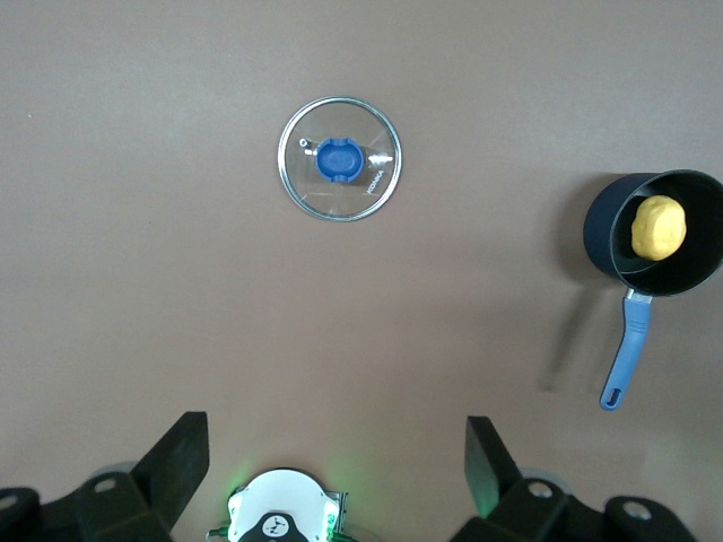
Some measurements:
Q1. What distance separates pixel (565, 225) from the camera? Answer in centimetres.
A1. Roughly 65.2 centimetres.

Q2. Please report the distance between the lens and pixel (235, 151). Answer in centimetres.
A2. That's 61.3 centimetres.

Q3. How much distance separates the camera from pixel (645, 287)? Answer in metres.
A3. That's 0.628 metres.

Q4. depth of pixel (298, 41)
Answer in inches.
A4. It's about 22.9 inches away.

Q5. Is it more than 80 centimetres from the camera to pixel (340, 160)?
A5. No.

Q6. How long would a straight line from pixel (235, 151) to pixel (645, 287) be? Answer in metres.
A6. roughly 0.618 metres

